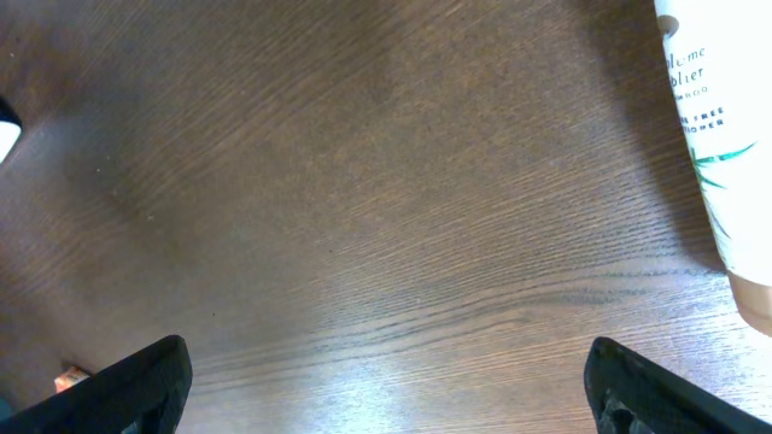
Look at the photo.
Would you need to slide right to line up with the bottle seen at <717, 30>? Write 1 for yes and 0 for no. 1
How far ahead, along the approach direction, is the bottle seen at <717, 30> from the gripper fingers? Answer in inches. That'd be 2.4in.
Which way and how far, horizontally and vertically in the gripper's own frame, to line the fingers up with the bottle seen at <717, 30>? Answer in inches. The gripper should go 4.0in right and 2.9in up.
